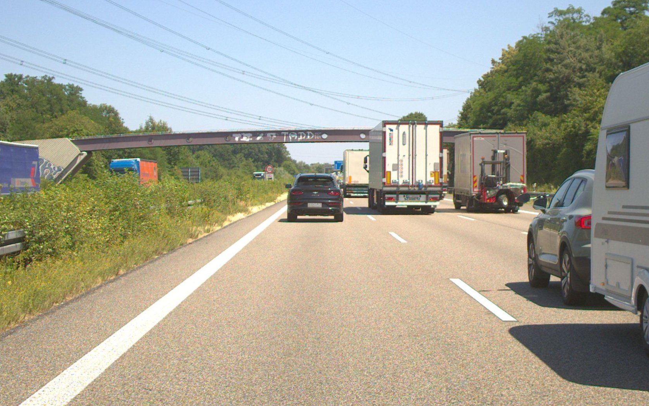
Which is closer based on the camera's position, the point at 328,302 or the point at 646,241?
the point at 646,241

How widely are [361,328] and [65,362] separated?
3573 mm

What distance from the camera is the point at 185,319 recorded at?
1430 cm

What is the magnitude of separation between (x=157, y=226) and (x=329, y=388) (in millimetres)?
18966

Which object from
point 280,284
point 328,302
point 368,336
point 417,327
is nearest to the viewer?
point 368,336

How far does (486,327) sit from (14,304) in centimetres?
489

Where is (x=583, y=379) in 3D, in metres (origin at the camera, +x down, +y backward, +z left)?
(1.33, -10.14, -1.97)

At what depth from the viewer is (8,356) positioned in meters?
11.3

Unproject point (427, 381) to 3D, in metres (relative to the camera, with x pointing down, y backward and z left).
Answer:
(1.33, -9.99, -0.77)

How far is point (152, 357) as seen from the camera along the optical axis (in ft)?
37.4

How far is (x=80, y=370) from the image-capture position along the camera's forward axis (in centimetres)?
1047

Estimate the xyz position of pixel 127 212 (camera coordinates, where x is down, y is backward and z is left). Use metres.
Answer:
(0.18, -26.08, 3.85)

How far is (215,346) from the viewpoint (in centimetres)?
1205

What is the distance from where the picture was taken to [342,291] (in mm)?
18033

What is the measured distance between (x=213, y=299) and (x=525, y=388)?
24.5ft

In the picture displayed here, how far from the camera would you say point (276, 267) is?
22.7 m

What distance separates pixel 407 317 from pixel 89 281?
523cm

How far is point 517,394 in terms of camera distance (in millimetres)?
9454

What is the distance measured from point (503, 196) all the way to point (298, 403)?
49719 millimetres

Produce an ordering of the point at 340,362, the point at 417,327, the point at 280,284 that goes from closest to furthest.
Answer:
1. the point at 340,362
2. the point at 417,327
3. the point at 280,284

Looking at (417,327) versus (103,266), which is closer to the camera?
(417,327)

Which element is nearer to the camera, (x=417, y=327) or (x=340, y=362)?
(x=340, y=362)

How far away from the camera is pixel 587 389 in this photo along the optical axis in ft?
31.9
